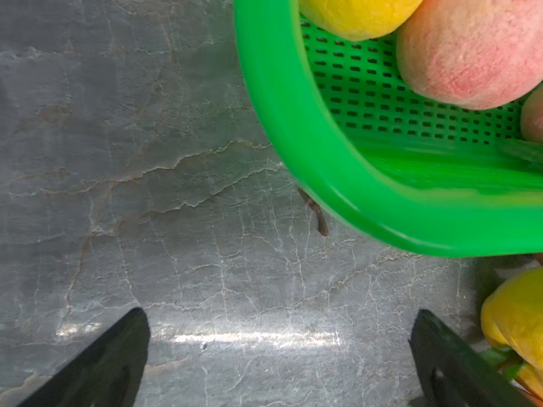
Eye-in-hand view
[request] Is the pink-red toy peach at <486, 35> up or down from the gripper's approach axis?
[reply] Up.
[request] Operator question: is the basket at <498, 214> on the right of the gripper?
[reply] Yes
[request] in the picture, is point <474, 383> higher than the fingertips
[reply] No.
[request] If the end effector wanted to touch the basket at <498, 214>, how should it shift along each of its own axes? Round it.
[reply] 7 centimeters to the right, 4 centimeters up and 1 centimeter forward.
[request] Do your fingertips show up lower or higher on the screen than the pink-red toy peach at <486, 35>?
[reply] The fingertips are lower in the frame.
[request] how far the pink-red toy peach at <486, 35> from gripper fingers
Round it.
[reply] About 14 centimeters.
